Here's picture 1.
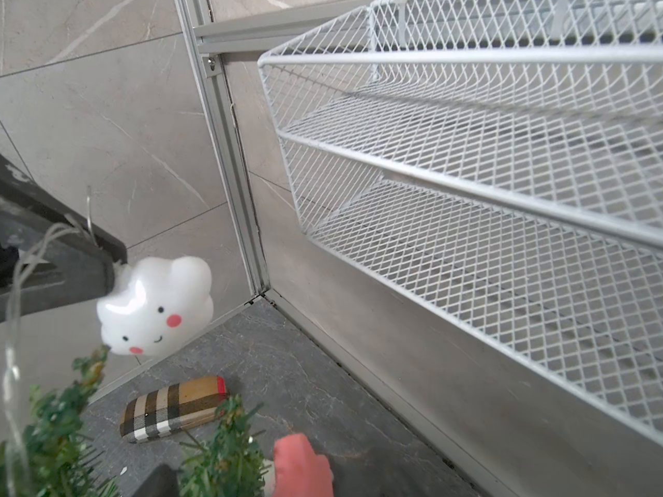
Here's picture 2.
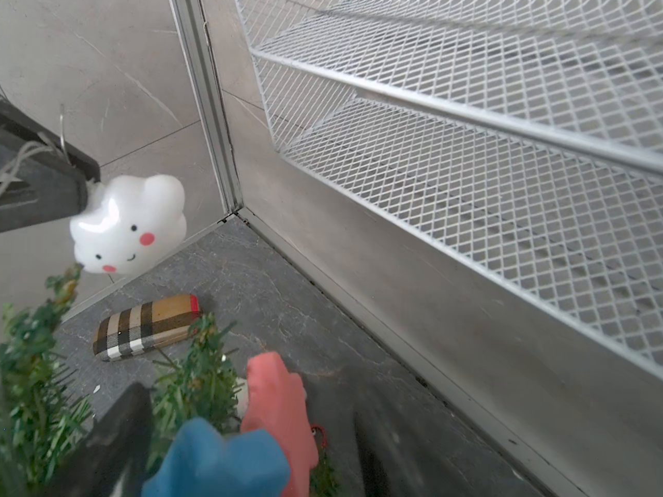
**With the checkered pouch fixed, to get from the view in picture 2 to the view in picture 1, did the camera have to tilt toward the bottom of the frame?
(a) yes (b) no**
(b)

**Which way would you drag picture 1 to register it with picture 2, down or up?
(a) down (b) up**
(b)

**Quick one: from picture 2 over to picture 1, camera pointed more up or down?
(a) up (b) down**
(a)

